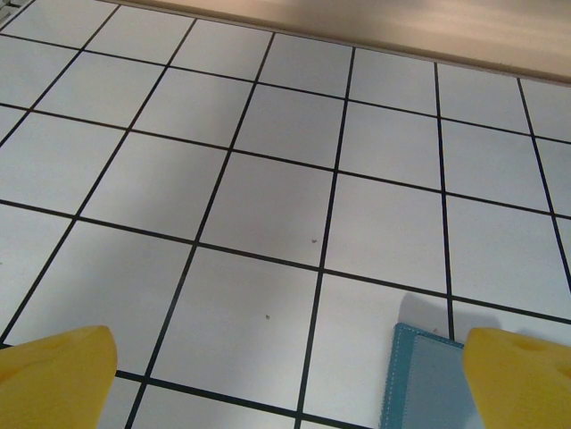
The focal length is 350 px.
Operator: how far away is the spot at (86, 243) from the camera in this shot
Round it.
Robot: 27 cm
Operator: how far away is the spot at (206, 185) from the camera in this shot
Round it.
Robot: 31 cm
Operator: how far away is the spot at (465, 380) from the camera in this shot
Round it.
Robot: 24 cm
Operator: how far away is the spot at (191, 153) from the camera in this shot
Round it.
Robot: 32 cm
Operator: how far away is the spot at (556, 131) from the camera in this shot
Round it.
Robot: 37 cm
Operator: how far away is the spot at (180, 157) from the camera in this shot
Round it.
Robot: 32 cm
